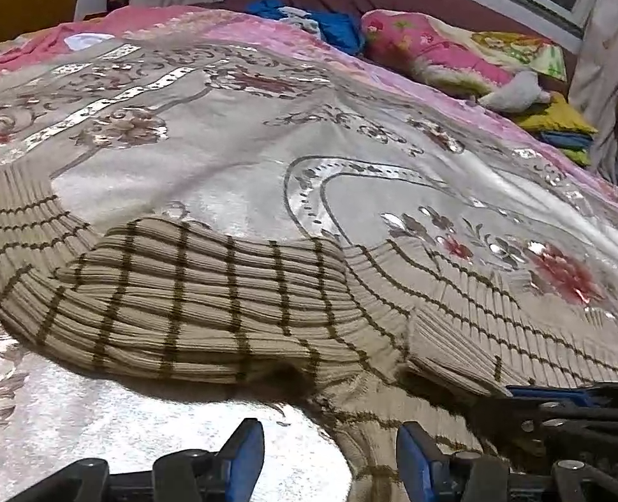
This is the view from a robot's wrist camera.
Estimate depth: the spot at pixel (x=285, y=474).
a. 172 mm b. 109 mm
a
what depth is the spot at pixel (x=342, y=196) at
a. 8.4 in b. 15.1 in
b
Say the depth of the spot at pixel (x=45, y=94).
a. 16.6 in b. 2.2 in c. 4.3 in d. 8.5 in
a
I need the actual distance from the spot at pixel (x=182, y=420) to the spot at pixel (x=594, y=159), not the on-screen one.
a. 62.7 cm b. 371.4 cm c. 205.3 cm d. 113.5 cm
c
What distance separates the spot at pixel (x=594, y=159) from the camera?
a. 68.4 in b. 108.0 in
a
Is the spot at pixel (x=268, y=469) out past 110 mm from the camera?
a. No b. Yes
b
